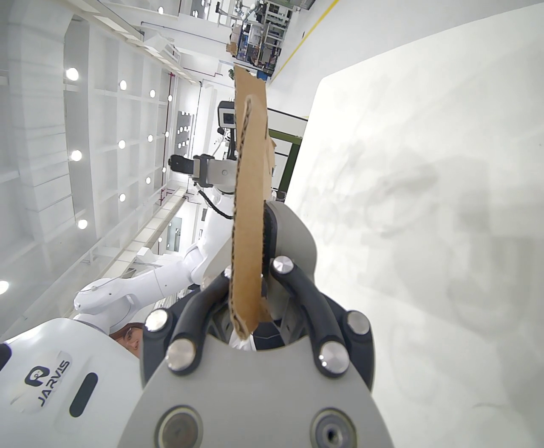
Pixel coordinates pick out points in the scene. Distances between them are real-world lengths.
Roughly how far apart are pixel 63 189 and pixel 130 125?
2.243 meters

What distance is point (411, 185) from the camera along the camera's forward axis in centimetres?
23.4

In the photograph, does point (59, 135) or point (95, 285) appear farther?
point (59, 135)

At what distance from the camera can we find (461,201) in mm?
177

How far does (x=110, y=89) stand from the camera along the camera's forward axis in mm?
4286

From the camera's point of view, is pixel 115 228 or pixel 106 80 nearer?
pixel 106 80

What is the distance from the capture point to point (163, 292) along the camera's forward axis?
566mm

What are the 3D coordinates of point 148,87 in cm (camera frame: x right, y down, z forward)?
(-326.7, -350.1, 541.9)

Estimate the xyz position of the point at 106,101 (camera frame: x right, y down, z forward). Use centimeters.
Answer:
(-357.3, -249.7, 429.8)

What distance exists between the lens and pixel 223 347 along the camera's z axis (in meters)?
0.060

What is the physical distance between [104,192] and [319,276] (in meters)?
5.979

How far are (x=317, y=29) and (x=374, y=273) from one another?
3399mm

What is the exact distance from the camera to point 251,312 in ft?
0.253

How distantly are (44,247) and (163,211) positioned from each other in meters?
3.055

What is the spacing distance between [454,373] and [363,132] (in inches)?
13.27

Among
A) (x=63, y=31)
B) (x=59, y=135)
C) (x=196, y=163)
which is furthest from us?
(x=59, y=135)

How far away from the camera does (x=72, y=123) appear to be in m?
3.918

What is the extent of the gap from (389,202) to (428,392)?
0.210 metres

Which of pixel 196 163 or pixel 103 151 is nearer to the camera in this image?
pixel 196 163

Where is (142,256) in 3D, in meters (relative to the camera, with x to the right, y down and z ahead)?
(-3.303, 1.167, 5.279)

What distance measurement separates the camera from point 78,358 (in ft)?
1.062

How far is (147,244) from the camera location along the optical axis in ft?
18.798

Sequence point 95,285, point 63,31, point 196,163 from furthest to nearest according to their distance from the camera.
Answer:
point 63,31, point 95,285, point 196,163
